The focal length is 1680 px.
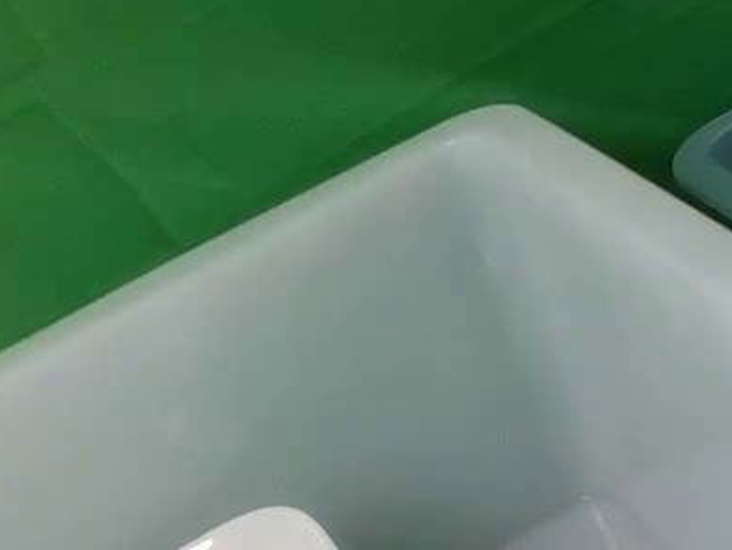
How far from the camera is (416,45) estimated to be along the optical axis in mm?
595

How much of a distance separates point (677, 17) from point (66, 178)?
0.736 ft

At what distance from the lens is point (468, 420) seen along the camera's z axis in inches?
23.05

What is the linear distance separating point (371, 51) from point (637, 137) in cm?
10.8

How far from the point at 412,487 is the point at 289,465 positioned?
0.144 ft

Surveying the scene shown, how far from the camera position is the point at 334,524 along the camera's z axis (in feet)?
1.916

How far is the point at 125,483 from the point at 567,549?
15.0 centimetres

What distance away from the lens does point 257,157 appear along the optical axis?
59.1 cm

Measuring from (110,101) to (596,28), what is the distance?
173 millimetres

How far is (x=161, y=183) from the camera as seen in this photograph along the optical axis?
58.6 centimetres

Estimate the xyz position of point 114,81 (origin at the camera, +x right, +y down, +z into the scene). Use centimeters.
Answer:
(-8.0, -6.3, 57.2)

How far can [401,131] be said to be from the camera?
602 mm

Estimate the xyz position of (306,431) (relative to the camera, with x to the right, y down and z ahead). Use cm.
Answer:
(-2.0, 5.3, 57.4)

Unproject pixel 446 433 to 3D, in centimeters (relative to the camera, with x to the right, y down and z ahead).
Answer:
(2.7, 5.5, 58.5)

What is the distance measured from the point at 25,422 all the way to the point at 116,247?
6.9 centimetres

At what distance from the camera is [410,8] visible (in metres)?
0.591

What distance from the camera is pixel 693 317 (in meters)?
0.417

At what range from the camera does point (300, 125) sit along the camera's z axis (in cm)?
59.2
